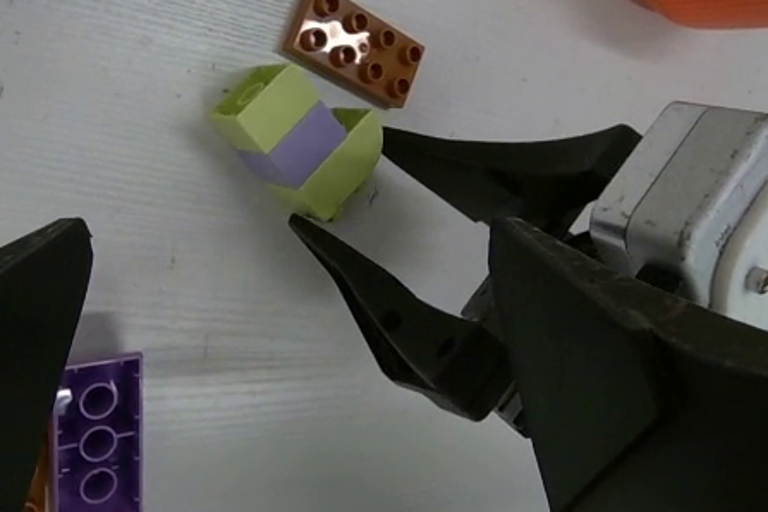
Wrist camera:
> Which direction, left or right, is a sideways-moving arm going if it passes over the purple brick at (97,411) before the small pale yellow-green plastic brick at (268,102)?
right
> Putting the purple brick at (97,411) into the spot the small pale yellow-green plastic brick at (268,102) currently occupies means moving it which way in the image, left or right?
right
